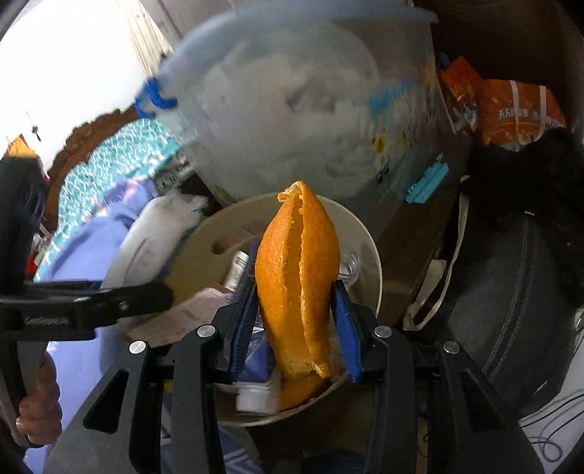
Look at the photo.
Operator: Depth difference? the surface at (362, 153) vs. the bin at (369, 250).
A: 66 mm
B: 96 mm
Robot: B
Operator: If you measured from the camera, how much farther would the surface at (366, 172) be than the surface at (289, 59)?
A: 134 mm
B: 756 mm
C: 238 mm
D: 424 mm
Robot: A
Operator: The surface at (429, 331) vs the surface at (254, 115), which is nearer the lens?
A: the surface at (429, 331)
B: the surface at (254, 115)
Robot: B
Operator: What's the camera depth reading for the surface at (231, 272)?
A: 407 mm
B: 186 mm
C: 275 mm
Robot: C
Operator: What depth would a depth sensor at the camera report for the surface at (299, 122)?
A: 297 mm
B: 124 mm
C: 192 mm
Robot: C
